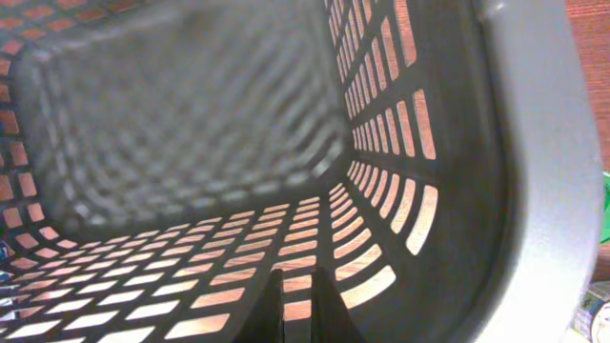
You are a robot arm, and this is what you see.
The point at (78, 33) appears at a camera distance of 33.4 cm.
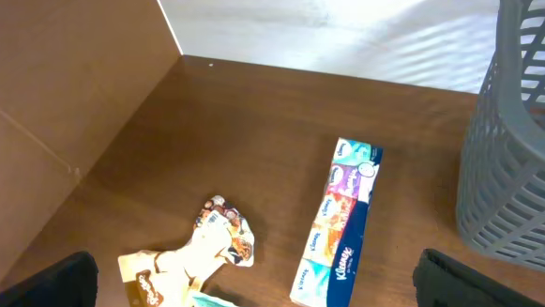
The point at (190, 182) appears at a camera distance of 58.8 cm.
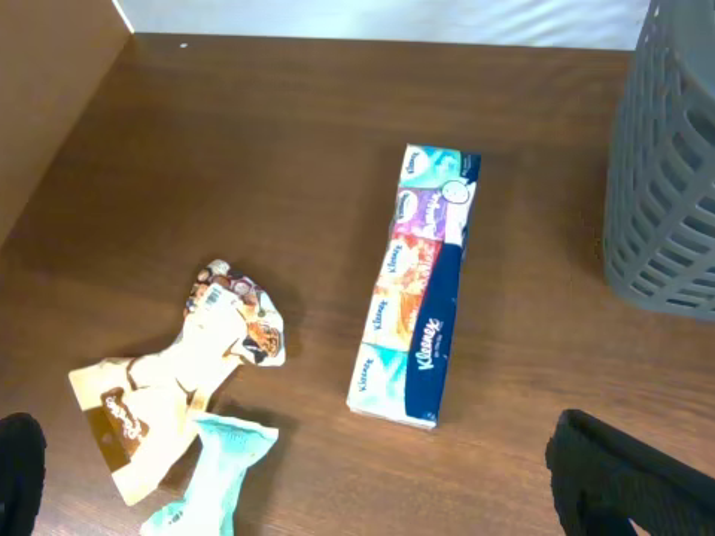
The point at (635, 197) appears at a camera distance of 36.3 cm.
